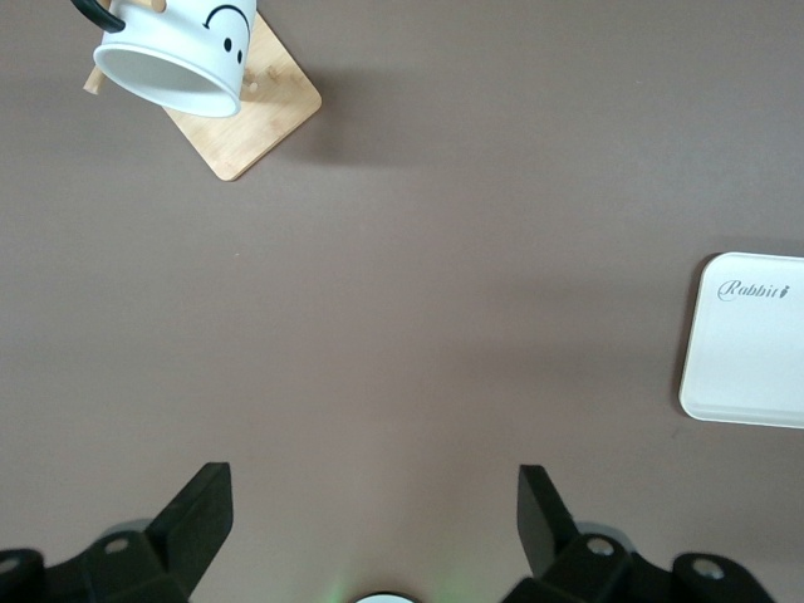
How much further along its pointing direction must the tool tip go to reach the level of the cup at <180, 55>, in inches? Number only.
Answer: 6.5
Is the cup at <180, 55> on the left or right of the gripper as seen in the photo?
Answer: left
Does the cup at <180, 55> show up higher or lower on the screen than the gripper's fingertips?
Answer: higher
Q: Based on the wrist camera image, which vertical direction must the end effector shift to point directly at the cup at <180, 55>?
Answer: up
